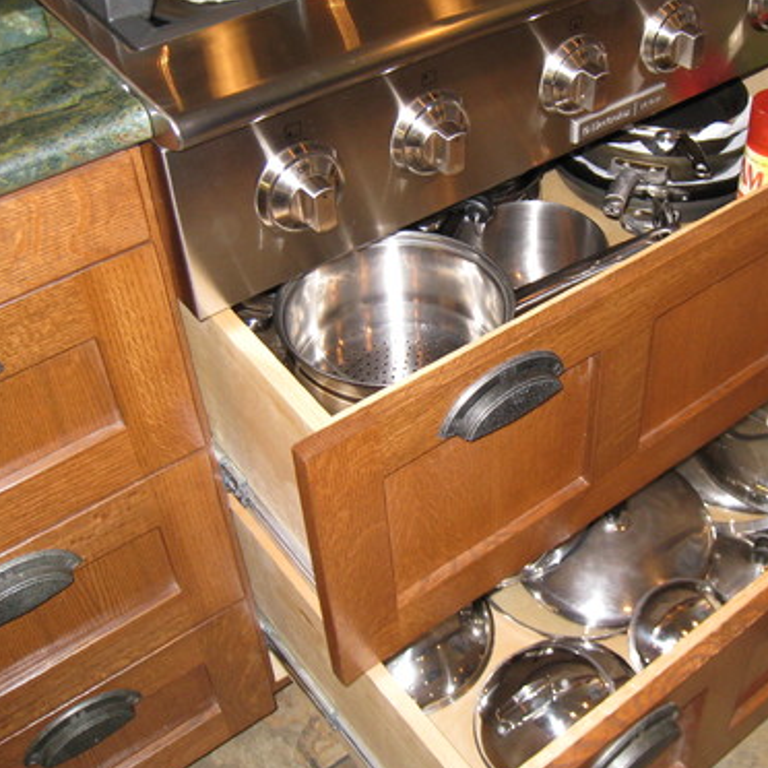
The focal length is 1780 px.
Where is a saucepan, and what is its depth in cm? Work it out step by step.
Location: (405, 308)
Edges: (281, 345), (665, 234)
Size in the image = √((665 − 281)² + (345 − 234)²) = 400 px
True size ≈ 38.6 cm
Depth = focal length × true size / size in the image = 1780 × 38.6 / 400 = 171.8 cm
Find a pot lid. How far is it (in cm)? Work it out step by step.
Location: (626, 556)
Edges: (544, 603), (705, 508)
Size in the image = √((705 − 544)² + (603 − 508)²) = 187 px
True size ≈ 20.2 cm
Depth = focal length × true size / size in the image = 1780 × 20.2 / 187 = 192.3 cm
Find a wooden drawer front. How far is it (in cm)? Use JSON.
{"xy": [620, 378], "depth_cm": 156.7}
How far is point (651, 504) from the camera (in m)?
1.96
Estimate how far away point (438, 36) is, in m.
1.43
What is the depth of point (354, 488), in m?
1.39
